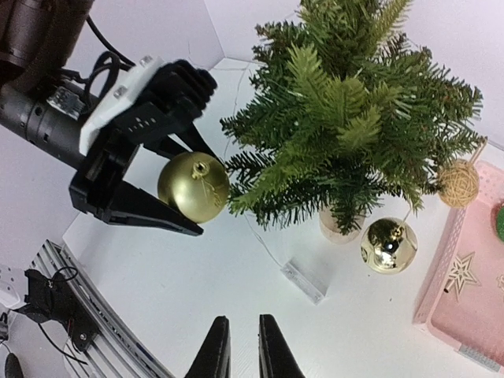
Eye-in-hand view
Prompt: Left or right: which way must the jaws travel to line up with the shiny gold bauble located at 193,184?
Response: left

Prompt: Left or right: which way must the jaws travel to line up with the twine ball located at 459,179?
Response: right

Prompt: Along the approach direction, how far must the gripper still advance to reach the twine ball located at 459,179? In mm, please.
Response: 144 mm

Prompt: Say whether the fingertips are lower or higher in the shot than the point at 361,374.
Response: higher

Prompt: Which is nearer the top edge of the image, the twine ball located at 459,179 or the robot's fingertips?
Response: the twine ball located at 459,179

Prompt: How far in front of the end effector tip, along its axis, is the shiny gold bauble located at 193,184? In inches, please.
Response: 4.3 in

